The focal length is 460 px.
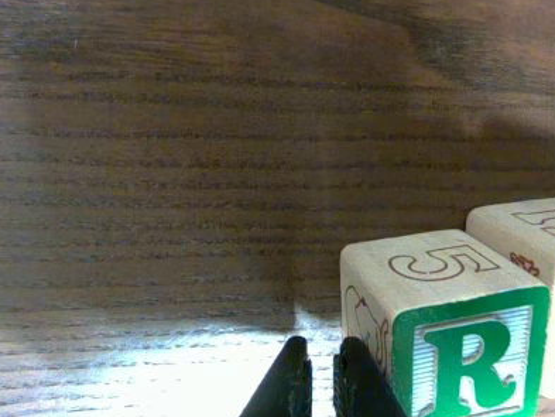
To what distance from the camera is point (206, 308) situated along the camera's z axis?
10.0 cm

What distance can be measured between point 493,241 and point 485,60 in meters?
0.039

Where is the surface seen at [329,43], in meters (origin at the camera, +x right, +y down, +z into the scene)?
(0.010, -0.032, 0.088)

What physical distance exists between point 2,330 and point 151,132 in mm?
49

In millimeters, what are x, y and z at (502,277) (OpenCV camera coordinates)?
(40, 12, 79)

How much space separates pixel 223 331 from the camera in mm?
102

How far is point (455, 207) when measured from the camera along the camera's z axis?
10.3cm

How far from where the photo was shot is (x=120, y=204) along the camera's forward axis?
0.091 m

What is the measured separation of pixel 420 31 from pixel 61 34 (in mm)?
66

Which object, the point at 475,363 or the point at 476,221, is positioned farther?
the point at 476,221

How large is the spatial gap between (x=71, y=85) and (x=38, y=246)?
31 millimetres

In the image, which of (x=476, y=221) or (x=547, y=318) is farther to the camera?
(x=476, y=221)

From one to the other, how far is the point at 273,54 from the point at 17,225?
0.057m

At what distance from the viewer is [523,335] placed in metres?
0.078

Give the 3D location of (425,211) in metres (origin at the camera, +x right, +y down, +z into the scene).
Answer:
(0.034, 0.001, 0.102)

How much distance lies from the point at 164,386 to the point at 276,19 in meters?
0.080

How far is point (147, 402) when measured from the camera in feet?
0.343

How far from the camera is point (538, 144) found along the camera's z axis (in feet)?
0.332

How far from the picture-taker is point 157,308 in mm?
98

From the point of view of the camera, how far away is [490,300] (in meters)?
0.075
